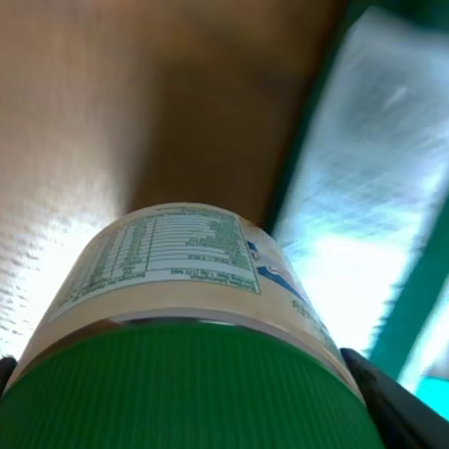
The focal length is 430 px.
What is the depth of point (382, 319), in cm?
15.9
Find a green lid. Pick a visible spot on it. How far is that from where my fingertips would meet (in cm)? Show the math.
Where the fingertips would meet: pixel (170, 394), depth ≈ 9.5 cm
Green lid: pixel (196, 396), depth ≈ 5.6 cm
Ahead = object depth - fingertip depth = 5.6 - 9.5 = -3.9 cm
Right of the fingertips ≈ 0.4 cm
Down from the fingertips ≈ -1.4 cm
Distance = √(ahead² + right² + down²) = √((-3.9)² + 0.4² + (-1.4)²) = 4.2 cm
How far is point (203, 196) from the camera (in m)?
0.159
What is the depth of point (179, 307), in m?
0.070
